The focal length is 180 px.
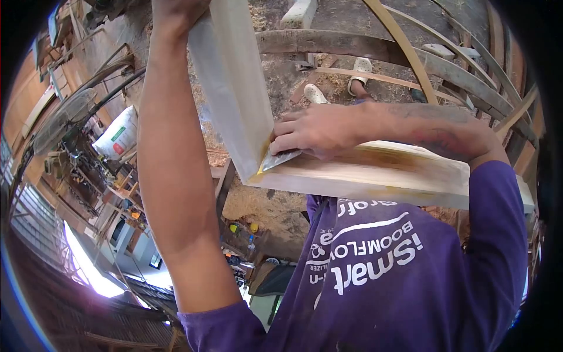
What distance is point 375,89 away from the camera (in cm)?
94.6

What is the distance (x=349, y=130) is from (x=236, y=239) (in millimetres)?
2209

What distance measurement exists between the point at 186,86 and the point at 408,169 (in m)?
0.359

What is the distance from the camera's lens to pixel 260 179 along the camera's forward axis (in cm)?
34.0

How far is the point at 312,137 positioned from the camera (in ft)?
0.767

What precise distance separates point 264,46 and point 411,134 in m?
0.303

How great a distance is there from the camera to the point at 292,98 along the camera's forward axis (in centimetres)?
117.3

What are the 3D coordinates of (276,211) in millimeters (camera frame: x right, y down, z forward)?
(23, 454, 2537)

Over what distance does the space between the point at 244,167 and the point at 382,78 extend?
77.4 cm

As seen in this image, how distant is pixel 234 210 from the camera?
2360 mm

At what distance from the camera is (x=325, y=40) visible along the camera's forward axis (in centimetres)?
24.7

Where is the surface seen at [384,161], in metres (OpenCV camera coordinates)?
(0.200, -0.033, 0.283)

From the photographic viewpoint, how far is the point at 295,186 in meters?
0.334

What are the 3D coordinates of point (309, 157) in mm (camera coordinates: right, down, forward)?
(62, -39, 321)

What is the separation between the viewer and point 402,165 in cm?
27.1

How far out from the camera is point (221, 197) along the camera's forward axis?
5.670 feet
